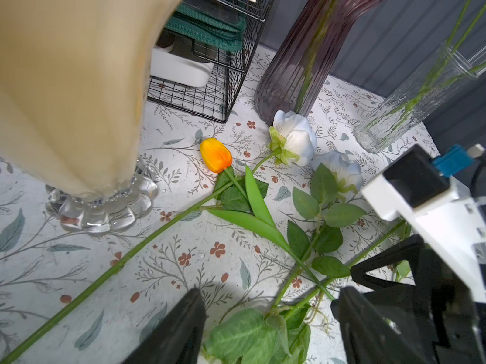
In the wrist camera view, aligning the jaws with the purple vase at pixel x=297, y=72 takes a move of 4.0 centimetres to the right and 8.6 centimetres up.
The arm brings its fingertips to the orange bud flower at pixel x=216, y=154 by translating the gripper 6.6 centimetres to the left, 0.1 centimetres up and 17.9 centimetres forward.
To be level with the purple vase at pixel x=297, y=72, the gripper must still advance 27.0 centimetres.
